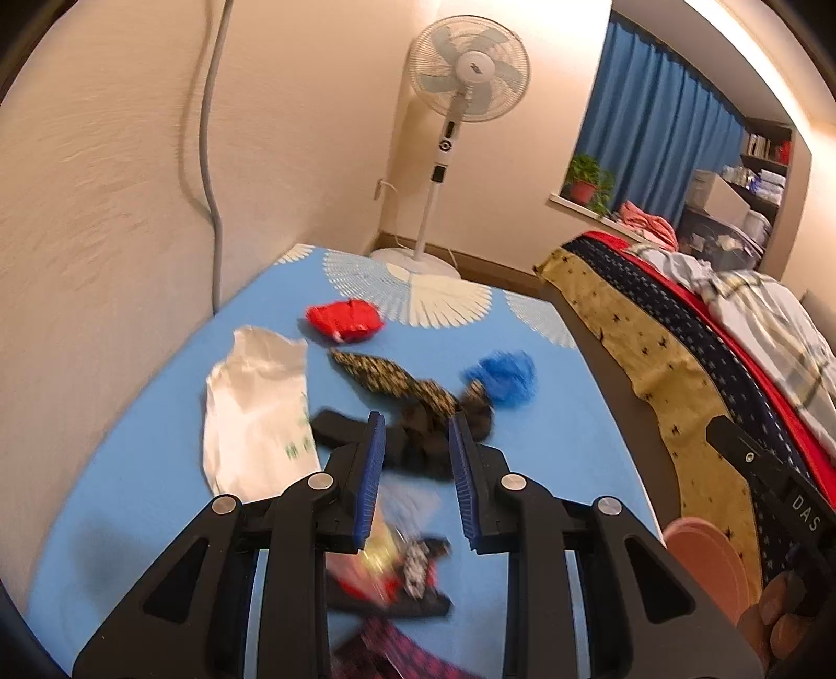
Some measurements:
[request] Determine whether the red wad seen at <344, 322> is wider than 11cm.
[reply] no
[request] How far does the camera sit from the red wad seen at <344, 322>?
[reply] roughly 32.5cm
